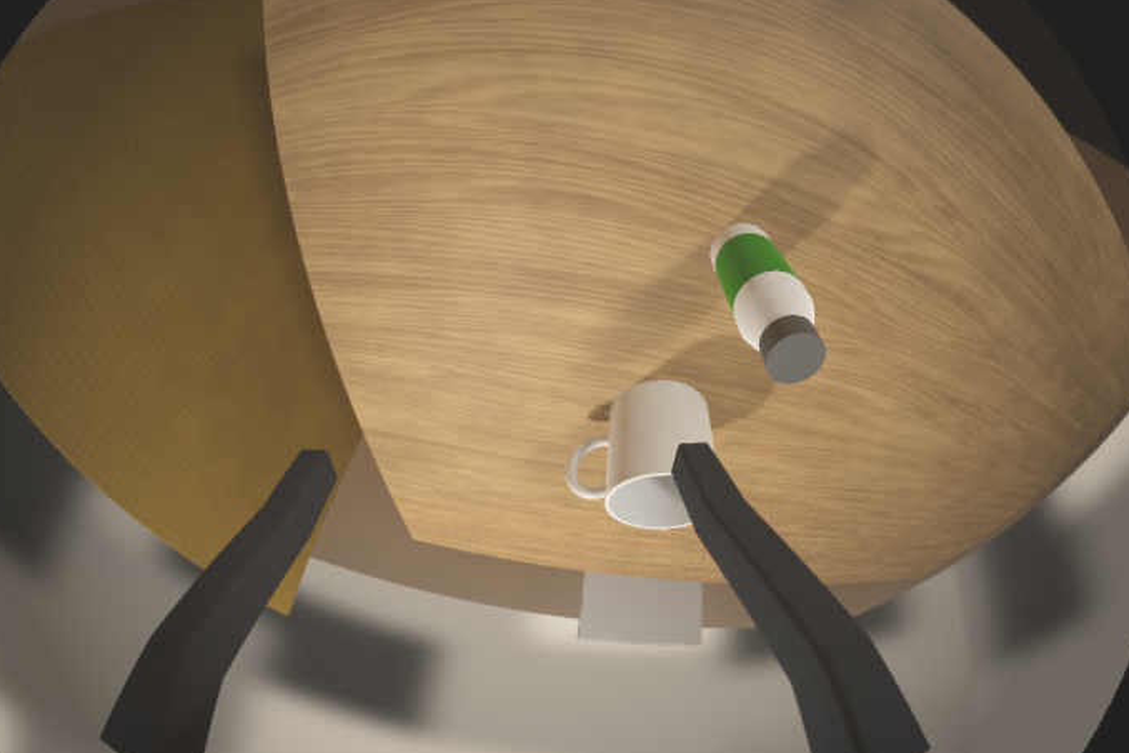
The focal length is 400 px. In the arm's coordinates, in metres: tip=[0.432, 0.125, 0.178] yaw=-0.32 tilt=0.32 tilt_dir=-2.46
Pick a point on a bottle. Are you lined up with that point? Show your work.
Bottle: at (768, 302)
Where the gripper would land: (562, 217)
Gap right in the picture ≈ 0.102 m
Gap up in the picture ≈ 0.006 m (as if seen from straight overhead; perspective puts the point's pixel below the landing spot)
Picture right, in the arm's axes = (cos(yaw), sin(yaw)) = (cos(-0.32), sin(-0.32)) = (0.949, -0.315)
Picture up, in the arm's axes = (-sin(yaw), cos(yaw)) = (0.315, 0.949)
Move = gap right · picture right + gap up · picture up = 0.102 · (0.949, -0.315) + 0.006 · (0.315, 0.949) = (0.099, -0.026) m
Target = tip + move = (0.432, 0.125) + (0.099, -0.026) = (0.531, 0.099) m
Distance to move = √(0.099² + (-0.026)²) = 0.102 m
Lined up (within 0.02 m)? 0.102 ≥ 0.02, so no
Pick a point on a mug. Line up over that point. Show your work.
Mug: at (645, 452)
Where the gripper would land: (562, 217)
Gap right in the picture ≈ 0.072 m
Gap up in the picture ≈ -0.131 m
Picture right, in the arm's axes = (cos(yaw), sin(yaw)) = (cos(-0.32), sin(-0.32)) = (0.949, -0.315)
Picture up, in the arm's axes = (-sin(yaw), cos(yaw)) = (0.315, 0.949)
Move = gap right · picture right + gap up · picture up = 0.072 · (0.949, -0.315) + (-0.131) · (0.315, 0.949) = (0.027, -0.147) m
Target = tip + move = (0.432, 0.125) + (0.027, -0.147) = (0.459, -0.022) m
Distance to move = √(0.027² + (-0.147)²) = 0.149 m
Lined up before the move (within 0.02 m)? 0.149 ≥ 0.02, so no
